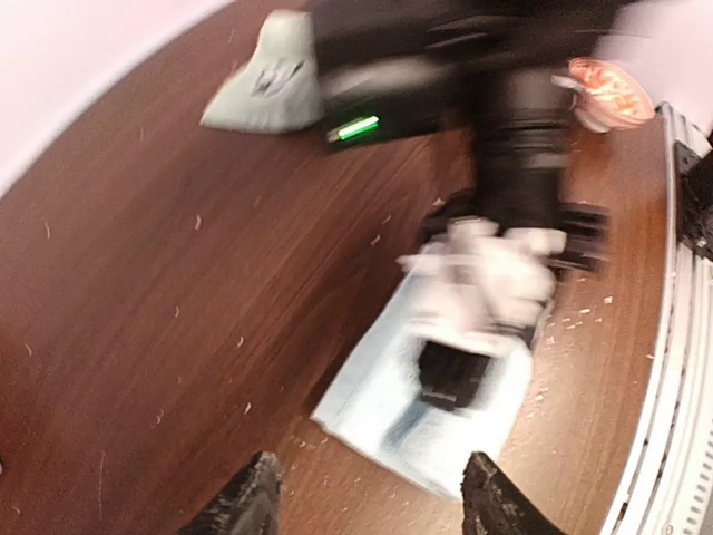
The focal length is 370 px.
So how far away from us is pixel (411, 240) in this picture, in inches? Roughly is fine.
approximately 12 inches
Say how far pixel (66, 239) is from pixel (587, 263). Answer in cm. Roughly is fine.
approximately 41 centimetres
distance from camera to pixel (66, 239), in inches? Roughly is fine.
approximately 11 inches
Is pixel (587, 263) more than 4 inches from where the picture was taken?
yes
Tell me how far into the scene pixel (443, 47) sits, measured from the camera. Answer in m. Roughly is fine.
approximately 0.12 metres
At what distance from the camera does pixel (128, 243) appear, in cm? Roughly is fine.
approximately 28 centimetres
